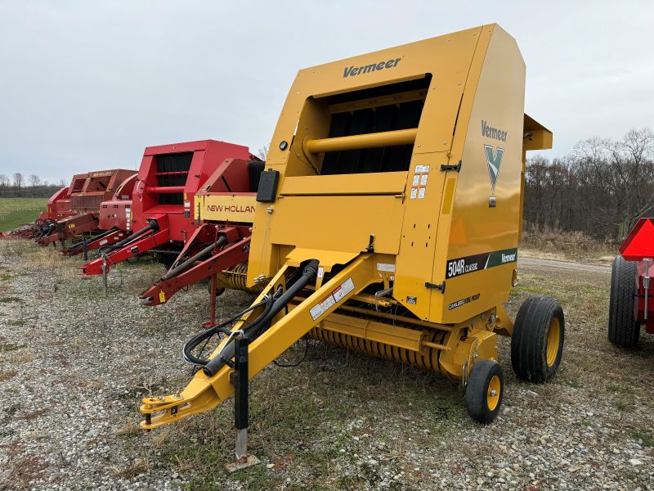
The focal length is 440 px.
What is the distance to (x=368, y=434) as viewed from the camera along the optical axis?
3121mm

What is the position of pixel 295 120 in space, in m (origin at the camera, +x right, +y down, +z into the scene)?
(-0.29, -1.15, 4.08)

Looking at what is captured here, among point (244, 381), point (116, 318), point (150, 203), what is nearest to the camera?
point (244, 381)

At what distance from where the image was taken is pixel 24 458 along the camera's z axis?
2.75 meters

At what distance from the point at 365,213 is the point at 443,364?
1.28m

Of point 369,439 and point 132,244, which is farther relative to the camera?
point 132,244

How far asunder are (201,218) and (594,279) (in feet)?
28.7

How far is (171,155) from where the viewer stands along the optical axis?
8602mm

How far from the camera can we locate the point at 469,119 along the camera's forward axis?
316cm

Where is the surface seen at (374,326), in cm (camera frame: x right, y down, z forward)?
(38, 65, 360)

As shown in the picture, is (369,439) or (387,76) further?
(387,76)

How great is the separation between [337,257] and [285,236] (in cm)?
63

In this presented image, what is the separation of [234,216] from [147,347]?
7.08 feet

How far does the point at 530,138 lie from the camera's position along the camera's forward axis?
4.79m

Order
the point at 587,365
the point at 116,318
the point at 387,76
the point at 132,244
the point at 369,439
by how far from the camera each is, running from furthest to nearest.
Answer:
1. the point at 132,244
2. the point at 116,318
3. the point at 587,365
4. the point at 387,76
5. the point at 369,439

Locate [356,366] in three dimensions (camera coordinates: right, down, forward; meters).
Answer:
(0.29, 1.17, 4.30)

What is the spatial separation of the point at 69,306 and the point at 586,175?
28.7 metres

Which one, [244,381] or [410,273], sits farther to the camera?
[410,273]

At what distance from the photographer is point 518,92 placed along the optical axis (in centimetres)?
389

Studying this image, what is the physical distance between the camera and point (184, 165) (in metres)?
8.38

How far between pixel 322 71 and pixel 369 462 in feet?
10.7

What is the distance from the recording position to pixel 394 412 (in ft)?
11.3

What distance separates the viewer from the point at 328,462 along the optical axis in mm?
2764
